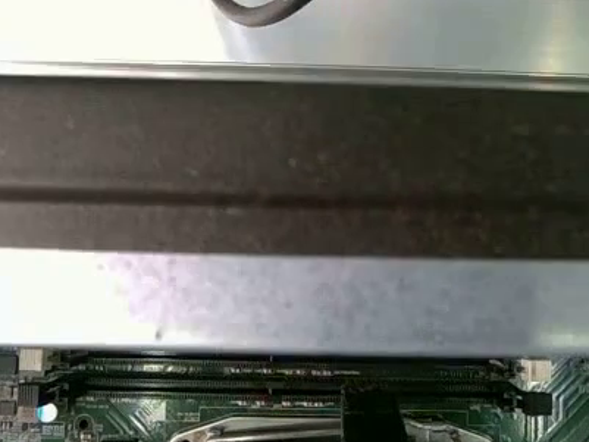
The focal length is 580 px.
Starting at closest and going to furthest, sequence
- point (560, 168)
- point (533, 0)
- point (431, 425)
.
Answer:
point (560, 168)
point (431, 425)
point (533, 0)

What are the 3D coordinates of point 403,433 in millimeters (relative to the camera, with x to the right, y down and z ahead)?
(25, 48, 130)

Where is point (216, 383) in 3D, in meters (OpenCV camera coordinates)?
(-0.025, 0.053, 0.191)

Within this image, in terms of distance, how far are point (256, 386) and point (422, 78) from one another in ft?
0.43

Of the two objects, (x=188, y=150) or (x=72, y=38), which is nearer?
(x=188, y=150)

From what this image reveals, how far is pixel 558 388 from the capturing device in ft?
0.61

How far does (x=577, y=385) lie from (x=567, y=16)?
0.14 meters

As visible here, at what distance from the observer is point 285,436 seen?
0.19 metres

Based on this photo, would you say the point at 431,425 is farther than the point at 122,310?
Yes

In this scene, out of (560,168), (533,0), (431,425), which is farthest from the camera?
(533,0)

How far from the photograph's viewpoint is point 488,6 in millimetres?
225

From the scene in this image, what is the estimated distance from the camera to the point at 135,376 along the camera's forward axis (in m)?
0.19

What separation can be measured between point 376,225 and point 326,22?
0.20 meters

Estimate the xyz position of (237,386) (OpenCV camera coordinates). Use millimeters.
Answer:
(-18, 54, 190)

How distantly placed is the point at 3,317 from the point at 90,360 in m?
0.16

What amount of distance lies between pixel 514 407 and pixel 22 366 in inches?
6.01

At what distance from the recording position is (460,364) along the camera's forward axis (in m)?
0.19

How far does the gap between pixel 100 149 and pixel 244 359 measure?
6.20 inches

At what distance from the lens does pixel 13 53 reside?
0.755 ft

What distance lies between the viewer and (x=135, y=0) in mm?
229

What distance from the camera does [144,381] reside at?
192mm

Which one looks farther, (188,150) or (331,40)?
(331,40)

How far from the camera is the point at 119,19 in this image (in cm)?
22.9
